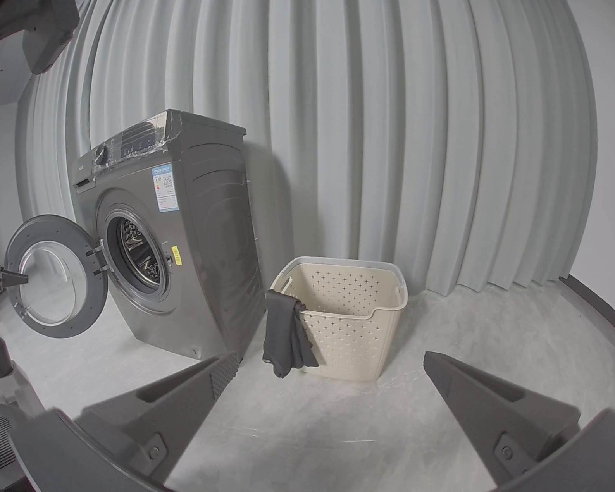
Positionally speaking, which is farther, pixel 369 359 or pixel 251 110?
pixel 251 110

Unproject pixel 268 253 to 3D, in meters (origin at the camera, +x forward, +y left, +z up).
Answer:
(1.042, 0.204, -0.036)

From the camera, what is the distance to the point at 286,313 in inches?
20.10

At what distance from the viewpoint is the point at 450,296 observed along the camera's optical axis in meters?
0.958

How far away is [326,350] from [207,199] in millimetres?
570

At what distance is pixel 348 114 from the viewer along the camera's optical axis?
0.733 m

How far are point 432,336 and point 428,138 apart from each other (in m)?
0.879

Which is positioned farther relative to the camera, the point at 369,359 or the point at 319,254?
the point at 319,254

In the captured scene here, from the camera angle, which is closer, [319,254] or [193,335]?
[193,335]

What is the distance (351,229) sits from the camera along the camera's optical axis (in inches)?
37.19

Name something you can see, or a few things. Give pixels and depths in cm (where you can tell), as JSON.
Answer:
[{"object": "hanging garment", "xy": [286, 334], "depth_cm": 52.4}, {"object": "basket", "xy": [346, 315]}]

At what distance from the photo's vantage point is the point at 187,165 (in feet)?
1.471

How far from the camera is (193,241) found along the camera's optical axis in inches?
19.38

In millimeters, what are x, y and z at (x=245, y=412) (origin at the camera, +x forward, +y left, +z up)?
(523, 213, -534)

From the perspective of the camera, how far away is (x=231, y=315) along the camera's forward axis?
671 mm

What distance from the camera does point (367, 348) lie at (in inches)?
20.70

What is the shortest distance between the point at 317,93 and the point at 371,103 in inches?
9.69

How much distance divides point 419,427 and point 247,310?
743 millimetres
